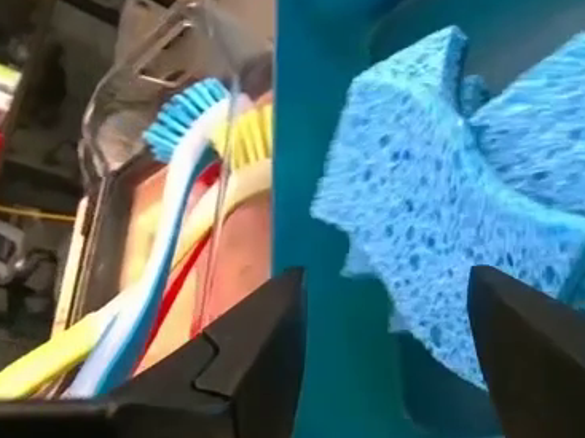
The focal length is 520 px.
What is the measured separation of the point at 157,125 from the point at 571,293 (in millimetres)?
266

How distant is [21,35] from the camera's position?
2.332m

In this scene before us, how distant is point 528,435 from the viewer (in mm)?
78

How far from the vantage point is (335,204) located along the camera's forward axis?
0.688 ft

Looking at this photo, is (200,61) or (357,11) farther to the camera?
(200,61)

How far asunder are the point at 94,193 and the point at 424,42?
46.8cm

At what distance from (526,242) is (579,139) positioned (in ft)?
0.125

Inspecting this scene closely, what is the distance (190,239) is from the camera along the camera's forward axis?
0.294 meters

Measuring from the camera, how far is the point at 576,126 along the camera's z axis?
0.154 m

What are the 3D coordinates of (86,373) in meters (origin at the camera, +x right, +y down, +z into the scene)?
(-0.091, 0.069, 0.245)

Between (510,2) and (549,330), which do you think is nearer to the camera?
(549,330)

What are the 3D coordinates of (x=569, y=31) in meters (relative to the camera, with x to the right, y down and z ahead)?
(0.121, -0.082, 0.210)

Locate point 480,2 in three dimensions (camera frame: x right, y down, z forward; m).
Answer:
(0.097, -0.112, 0.252)

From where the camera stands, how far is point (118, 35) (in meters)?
3.943

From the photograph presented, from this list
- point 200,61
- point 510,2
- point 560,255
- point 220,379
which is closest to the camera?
point 220,379

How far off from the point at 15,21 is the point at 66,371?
98.07 inches

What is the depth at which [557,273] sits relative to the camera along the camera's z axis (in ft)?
0.467

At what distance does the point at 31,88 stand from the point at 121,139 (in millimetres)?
1898

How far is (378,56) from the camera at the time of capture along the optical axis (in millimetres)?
301

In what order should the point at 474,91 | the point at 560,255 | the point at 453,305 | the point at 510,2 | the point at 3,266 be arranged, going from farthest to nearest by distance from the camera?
the point at 3,266 > the point at 510,2 > the point at 474,91 > the point at 453,305 > the point at 560,255

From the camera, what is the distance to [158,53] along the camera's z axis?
339mm

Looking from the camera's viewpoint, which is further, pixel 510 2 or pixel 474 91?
pixel 510 2

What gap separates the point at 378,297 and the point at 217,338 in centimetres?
17.0
